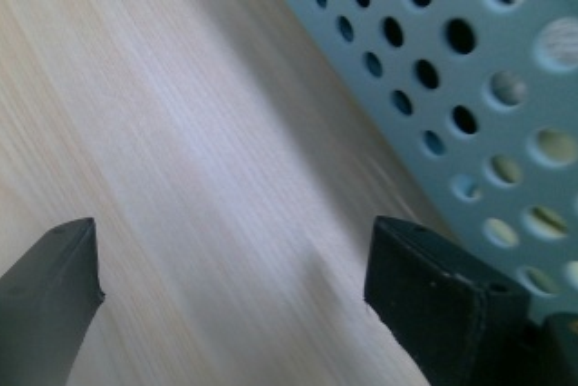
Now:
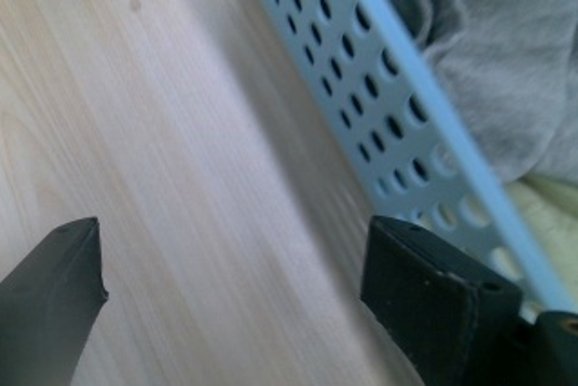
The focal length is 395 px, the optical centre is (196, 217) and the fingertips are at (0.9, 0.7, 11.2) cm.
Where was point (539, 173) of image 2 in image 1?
out of view
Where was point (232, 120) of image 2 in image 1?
[230, 90]
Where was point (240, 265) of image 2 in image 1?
[248, 261]
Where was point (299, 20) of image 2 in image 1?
out of view
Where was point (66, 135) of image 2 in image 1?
[24, 119]
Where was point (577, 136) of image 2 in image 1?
out of view
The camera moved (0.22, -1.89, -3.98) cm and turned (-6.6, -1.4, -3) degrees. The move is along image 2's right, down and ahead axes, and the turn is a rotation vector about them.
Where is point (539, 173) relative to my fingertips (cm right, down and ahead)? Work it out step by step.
Same point in image 1: out of view, so can't triangulate
Depth by eye ≈ 14.9 cm
Right of the camera = (x - centre x) * depth / focal length = (539 - 196) * 14.9 / 395 = 12.9 cm
Down from the camera = (y - centre y) * depth / focal length = (173 - 217) * 14.9 / 395 = -1.7 cm
From the fingertips = (right, down, depth) - fingertips = (12.9, -1.7, 14.9) - (0.9, 0.7, 11.2) = (12.0, -2.4, 3.7) cm
Between the fingers? no
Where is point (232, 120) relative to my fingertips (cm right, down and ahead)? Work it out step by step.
Same point in image 1: (230, 90)
Lens distortion: small
Without the rotation = (230, 90) rotated by (6.6, 1.4, 3) degrees = (250, 40)
Parallax in y = 40 - 120 = -80 px
Pixels from centre = 40 - 217 = -177 px
Depth = (focal length * move down - pixels from centre * move ahead) / parallax = (395 * (-1.89) - (-177) * (-3.98)) / (-80) = (-746.55 - 704.46) / (-80) = -1451.01 / (-80) = 18.1 cm
Right of the camera = (x - centre x) * depth / focal length = (232 - 196) * 18.1 / 395 = 1.6 cm
Down from the camera = (y - centre y) * depth / focal length = (120 - 217) * 18.1 / 395 = -4.4 cm
From the fingertips = (right, down, depth) - fingertips = (1.6, -4.4, 18.1) - (0.9, 0.7, 11.2) = (0.7, -5.1, 6.9) cm
Between the fingers? no
